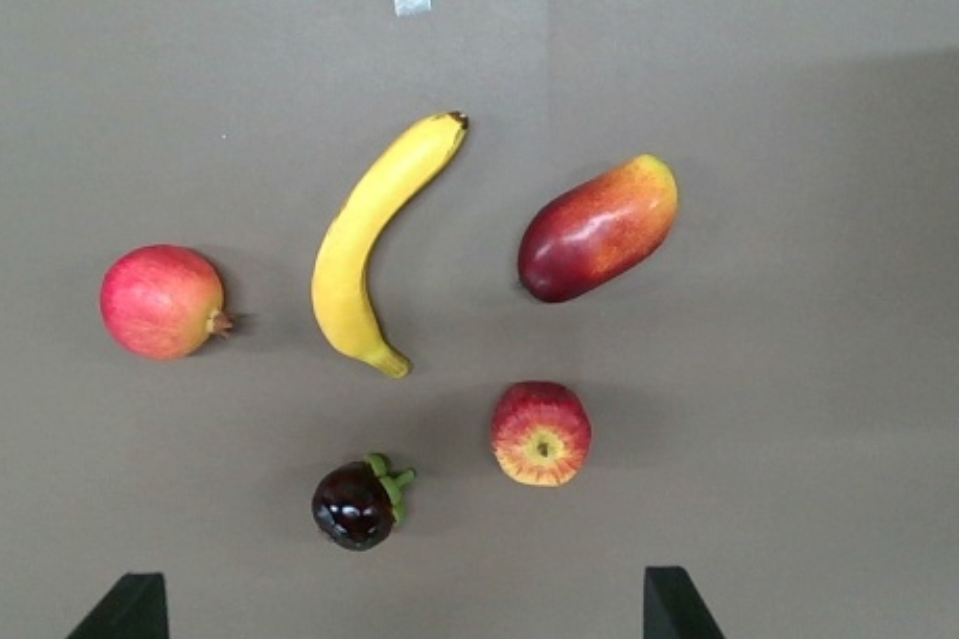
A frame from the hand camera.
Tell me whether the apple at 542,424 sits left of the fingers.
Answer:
No.
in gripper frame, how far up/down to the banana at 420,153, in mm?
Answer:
Up by 114 mm.
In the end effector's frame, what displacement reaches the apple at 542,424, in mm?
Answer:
Right by 63 mm, down by 66 mm, forward by 373 mm.
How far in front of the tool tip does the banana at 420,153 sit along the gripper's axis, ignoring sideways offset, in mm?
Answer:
Roughly 376 mm.
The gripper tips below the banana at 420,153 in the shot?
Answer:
Yes.
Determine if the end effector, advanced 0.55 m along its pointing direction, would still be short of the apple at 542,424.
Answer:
No.
